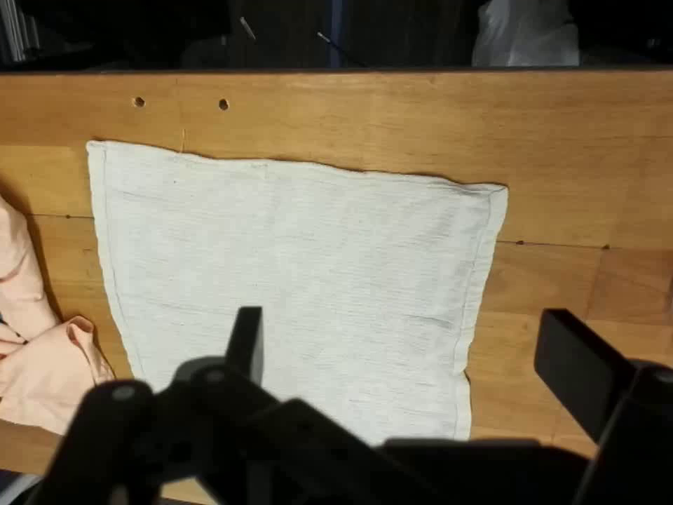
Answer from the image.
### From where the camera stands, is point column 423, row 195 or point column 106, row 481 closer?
point column 106, row 481

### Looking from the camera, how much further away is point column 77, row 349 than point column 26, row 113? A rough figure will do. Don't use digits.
four inches

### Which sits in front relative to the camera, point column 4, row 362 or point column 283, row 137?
point column 283, row 137

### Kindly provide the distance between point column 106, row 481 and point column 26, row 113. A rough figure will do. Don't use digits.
twenty inches

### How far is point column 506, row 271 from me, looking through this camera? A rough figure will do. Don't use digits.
nineteen inches

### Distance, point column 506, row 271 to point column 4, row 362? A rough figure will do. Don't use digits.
twenty-three inches

